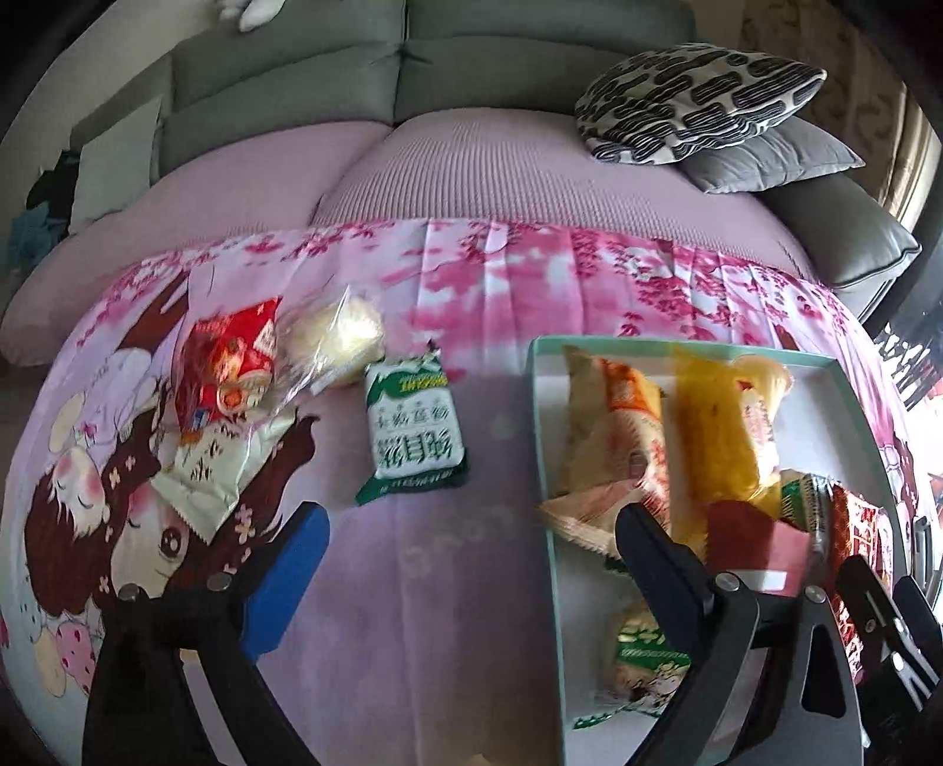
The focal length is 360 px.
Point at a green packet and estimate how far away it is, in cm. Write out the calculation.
Position in the image: (413, 428)
Edge pixels: (368, 422), (455, 410)
Span in pixels = √((455 − 368)² + (422 − 410)²) = 88 px
True span ≈ 4.0 cm
Depth = focal length × true span / span in pixels = 360 × 4.0 / 88 = 16.4 cm
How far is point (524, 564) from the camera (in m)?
0.148
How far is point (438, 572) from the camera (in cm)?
14.6
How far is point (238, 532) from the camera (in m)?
0.149
